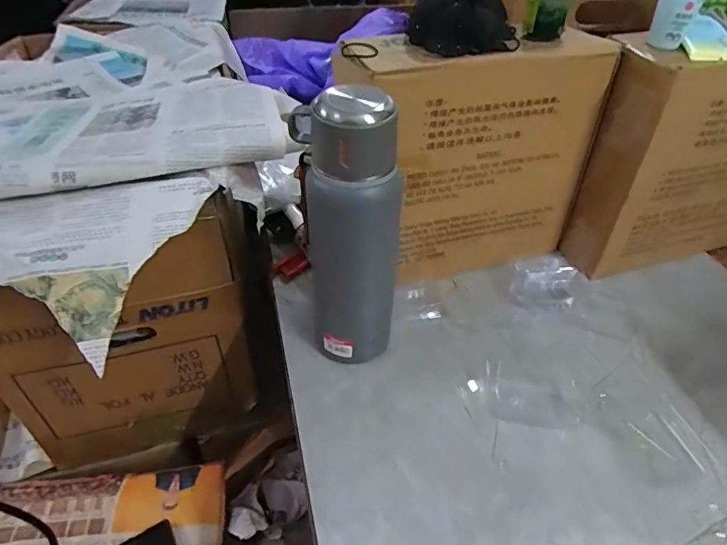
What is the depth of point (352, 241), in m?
0.41
